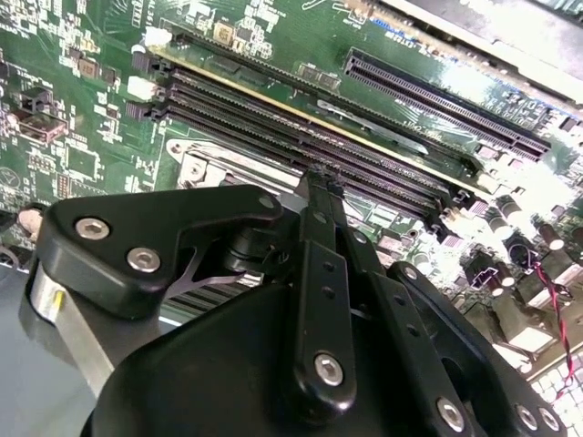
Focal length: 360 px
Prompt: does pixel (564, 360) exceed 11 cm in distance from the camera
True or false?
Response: True

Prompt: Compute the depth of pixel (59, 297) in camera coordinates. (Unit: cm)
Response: Close to 7.1 cm.

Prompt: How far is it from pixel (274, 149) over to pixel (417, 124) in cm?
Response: Just about 6.3 cm.

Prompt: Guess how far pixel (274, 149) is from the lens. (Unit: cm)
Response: It's about 16.3 cm away.

